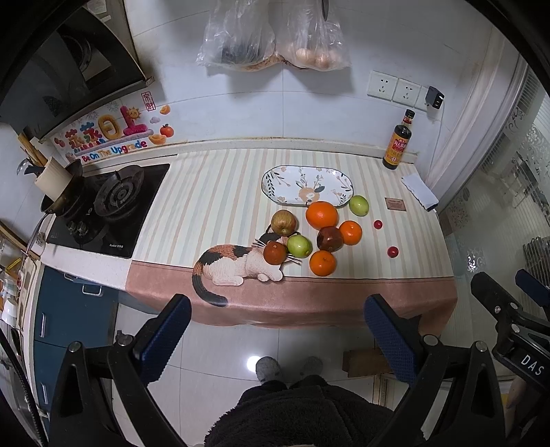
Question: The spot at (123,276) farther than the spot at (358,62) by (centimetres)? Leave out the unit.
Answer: 8.0

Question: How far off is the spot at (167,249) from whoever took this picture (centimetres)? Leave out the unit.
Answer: 54.1

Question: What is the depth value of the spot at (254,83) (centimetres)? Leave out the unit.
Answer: 51.6

